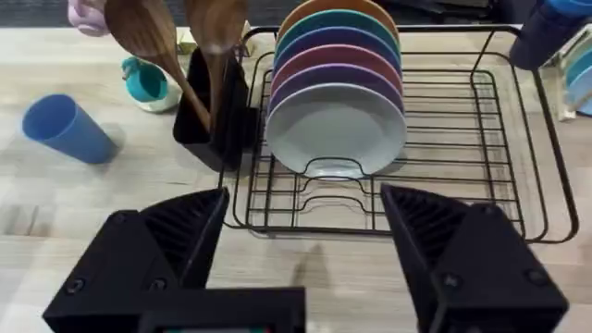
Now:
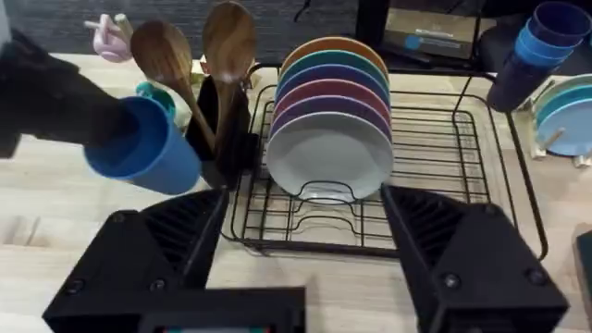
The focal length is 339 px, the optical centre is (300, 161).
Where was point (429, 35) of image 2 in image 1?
out of view
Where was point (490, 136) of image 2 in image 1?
[513, 98]
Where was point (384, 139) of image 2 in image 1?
[394, 109]
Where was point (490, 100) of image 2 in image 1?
[514, 57]
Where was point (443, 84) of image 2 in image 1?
[461, 41]
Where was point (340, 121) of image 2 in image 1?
[346, 93]
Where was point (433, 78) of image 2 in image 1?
[449, 34]
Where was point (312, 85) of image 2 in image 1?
[313, 52]
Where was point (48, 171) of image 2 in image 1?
[42, 157]
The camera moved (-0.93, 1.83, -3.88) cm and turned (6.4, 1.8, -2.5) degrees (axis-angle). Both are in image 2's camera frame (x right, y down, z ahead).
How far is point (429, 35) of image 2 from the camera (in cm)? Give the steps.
Match in image 1: out of view, so can't triangulate
Depth by eye ≈ 142.0 cm
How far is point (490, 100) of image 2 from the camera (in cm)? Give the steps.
Match in image 1: (514, 57)
Lens distortion: small
Without the rotation = (514, 57) rotated by (-6.4, -1.8, 2.5) degrees = (498, 107)
Shift in x = 498 - 490 = 8 px, too small to triangulate
Depth by eye ≈ 60.9 cm
